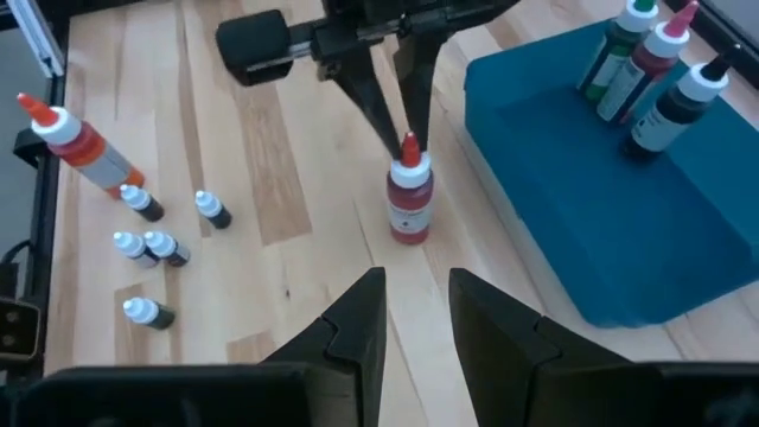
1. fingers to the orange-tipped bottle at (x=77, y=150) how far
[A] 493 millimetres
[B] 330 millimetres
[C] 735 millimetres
[B] 330 millimetres
